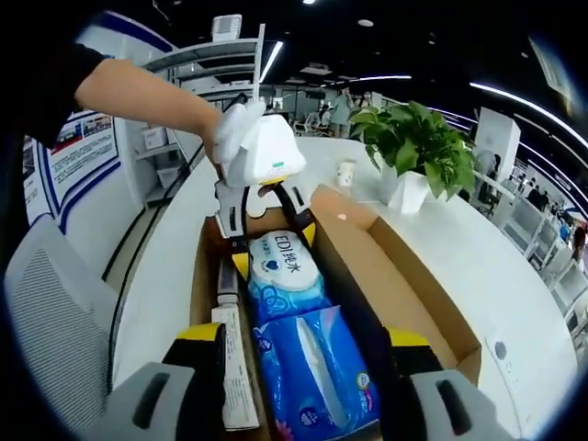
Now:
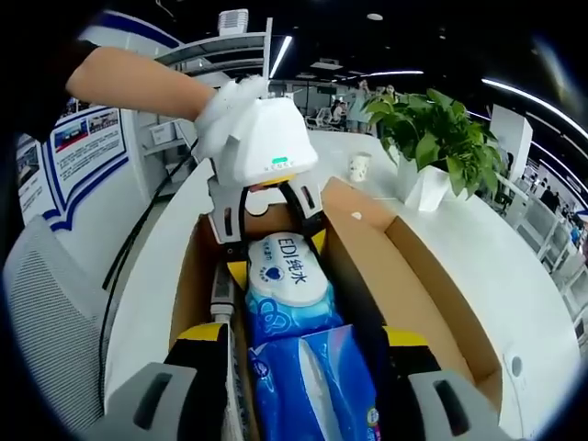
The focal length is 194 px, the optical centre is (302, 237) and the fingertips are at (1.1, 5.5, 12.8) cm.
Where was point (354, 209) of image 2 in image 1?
[339, 212]
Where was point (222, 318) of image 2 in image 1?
[228, 306]
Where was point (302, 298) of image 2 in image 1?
[297, 284]
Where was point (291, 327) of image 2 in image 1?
[290, 308]
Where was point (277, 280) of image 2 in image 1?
[275, 270]
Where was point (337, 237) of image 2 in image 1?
[325, 235]
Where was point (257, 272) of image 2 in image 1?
[258, 264]
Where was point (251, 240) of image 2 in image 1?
[251, 238]
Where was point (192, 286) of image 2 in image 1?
[202, 276]
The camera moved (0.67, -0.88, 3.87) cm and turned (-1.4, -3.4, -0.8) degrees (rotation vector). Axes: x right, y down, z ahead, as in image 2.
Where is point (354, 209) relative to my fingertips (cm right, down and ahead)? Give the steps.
Match in image 1: (339, 212)
Lens distortion: small
With the camera's turn undone = (339, 212) rotated by (1.4, 3.4, 0.8) degrees = (352, 207)
Disparity in x = 352 - 354 = -2 px, too small to triangulate
Depth ≈ 27.7 cm
Right of the camera ≈ 7.6 cm
Down from the camera ≈ -4.1 cm
Offset = (right, down, depth) - fingertips = (7.6, -4.1, 27.7) - (1.1, 5.5, 12.8) = (6.5, -9.6, 14.9) cm
Between the fingers? no
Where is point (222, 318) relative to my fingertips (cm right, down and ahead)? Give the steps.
Match in image 1: (228, 306)
Lens distortion: too large to triangulate
Depth ≈ 18.0 cm
Right of the camera ≈ -8.4 cm
Down from the camera ≈ 8.5 cm
Offset = (right, down, depth) - fingertips = (-8.4, 8.5, 18.0) - (1.1, 5.5, 12.8) = (-9.5, 3.0, 5.2) cm
Between the fingers? no
